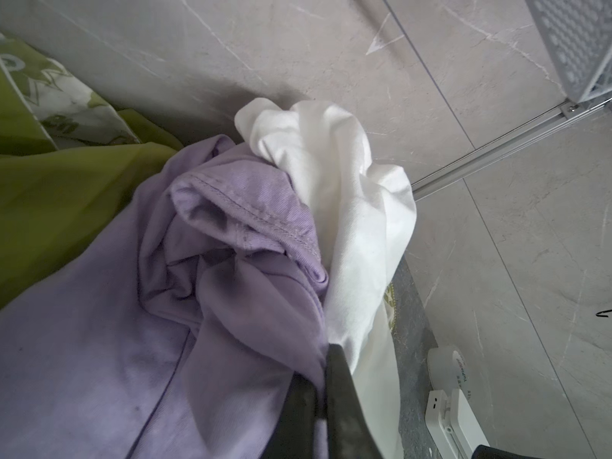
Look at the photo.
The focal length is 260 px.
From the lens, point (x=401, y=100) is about 28.8 centimetres away.
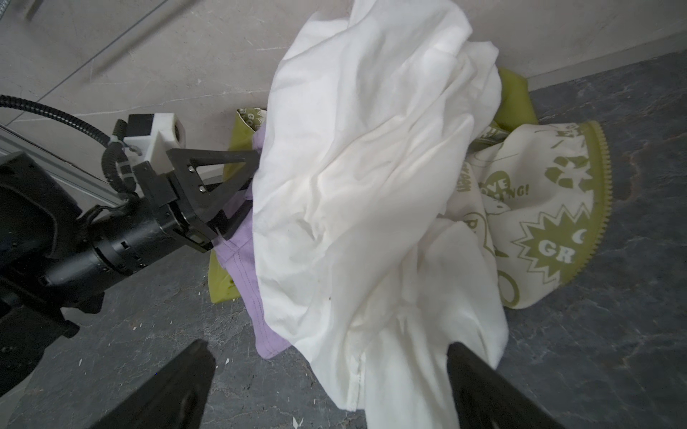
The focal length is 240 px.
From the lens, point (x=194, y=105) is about 38.9 centimetres away.
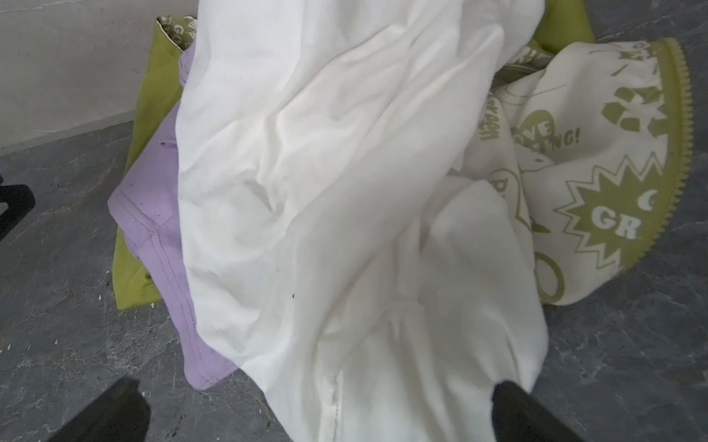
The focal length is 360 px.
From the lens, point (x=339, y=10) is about 17.0 centimetres away.
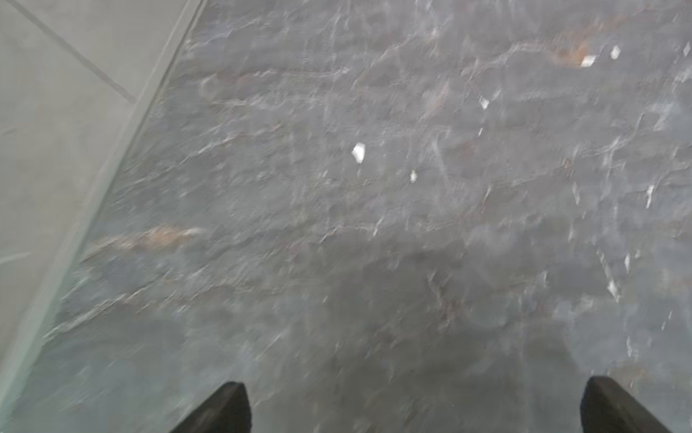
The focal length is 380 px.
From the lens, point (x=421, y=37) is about 22.1 centimetres away.
